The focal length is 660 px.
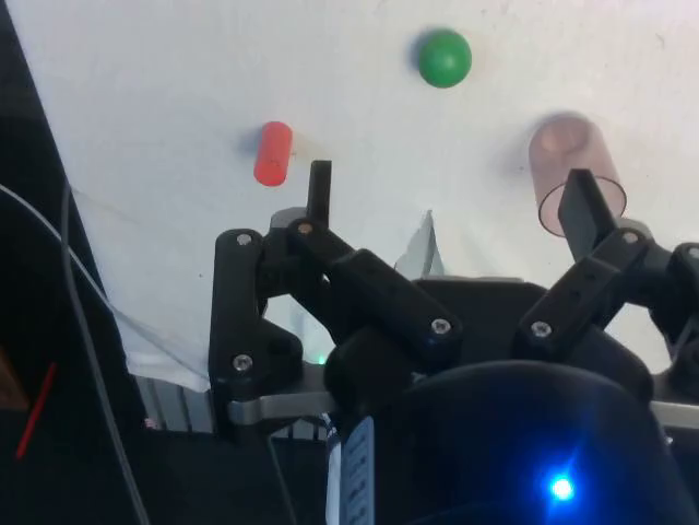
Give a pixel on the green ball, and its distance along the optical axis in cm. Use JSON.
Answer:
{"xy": [445, 57], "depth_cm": 51.8}

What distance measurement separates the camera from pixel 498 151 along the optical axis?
2.055 ft

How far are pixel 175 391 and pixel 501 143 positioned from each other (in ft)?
2.11

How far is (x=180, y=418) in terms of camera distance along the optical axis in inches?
42.54

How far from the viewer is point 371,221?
0.70 meters

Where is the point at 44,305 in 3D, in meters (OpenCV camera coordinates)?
(-0.789, 0.081, 1.720)

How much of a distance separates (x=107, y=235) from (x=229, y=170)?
18.5 centimetres

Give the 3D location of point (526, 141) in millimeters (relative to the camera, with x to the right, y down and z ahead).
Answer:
(162, -122, 616)

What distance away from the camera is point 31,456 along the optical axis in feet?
4.99

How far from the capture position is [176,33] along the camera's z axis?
0.55 m

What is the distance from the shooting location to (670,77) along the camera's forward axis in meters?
0.56

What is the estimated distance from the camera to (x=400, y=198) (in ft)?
2.23

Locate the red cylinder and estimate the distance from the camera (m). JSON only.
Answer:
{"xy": [273, 153], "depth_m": 0.583}

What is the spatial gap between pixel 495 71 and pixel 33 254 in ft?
4.82

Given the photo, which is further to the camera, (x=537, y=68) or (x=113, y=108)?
(x=113, y=108)

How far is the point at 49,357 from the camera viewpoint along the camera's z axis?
1.70 m

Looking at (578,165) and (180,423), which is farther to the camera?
(180,423)

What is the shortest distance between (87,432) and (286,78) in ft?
4.01

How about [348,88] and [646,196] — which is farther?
[646,196]

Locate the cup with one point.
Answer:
(568, 164)
